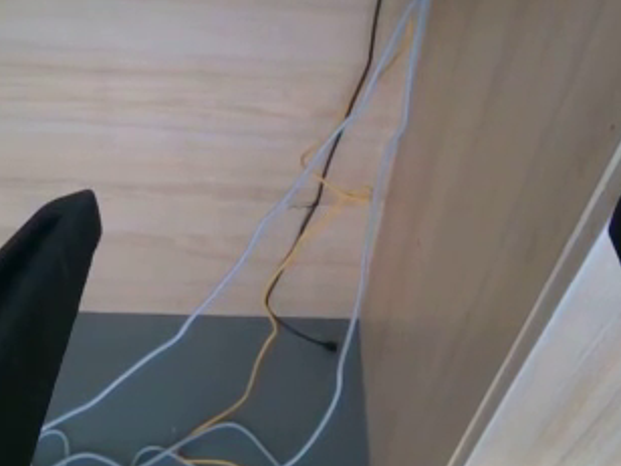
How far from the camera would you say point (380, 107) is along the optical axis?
0.92 m

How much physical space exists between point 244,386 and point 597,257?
2.785 ft

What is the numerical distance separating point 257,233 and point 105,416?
388 mm

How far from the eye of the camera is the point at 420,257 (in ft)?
2.71

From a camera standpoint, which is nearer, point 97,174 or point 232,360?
point 97,174

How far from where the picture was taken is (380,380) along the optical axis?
1032 millimetres

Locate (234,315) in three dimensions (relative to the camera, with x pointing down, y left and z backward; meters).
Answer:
(0.154, 0.135, -1.252)

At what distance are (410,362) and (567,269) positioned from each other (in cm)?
45.4

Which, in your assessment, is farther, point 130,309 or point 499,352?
point 130,309

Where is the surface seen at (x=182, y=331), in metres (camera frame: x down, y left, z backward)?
(0.179, 0.225, -1.224)

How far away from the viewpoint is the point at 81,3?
0.83 m

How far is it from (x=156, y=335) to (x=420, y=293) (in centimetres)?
57.8

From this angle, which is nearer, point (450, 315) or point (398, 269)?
point (450, 315)

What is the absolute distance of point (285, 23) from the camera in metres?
0.85

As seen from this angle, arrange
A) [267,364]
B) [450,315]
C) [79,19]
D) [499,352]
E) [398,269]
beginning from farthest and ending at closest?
[267,364]
[398,269]
[79,19]
[450,315]
[499,352]

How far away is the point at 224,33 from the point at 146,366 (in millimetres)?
603

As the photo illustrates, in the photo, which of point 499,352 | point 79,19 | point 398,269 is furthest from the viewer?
point 398,269

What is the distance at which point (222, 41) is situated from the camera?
0.87m

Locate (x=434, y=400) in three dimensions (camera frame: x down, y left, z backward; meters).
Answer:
(0.180, -0.134, -0.731)

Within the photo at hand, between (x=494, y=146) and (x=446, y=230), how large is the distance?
0.15 metres

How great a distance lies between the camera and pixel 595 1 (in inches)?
16.42

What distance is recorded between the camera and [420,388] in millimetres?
797

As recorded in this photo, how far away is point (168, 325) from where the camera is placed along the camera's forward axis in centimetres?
123.1
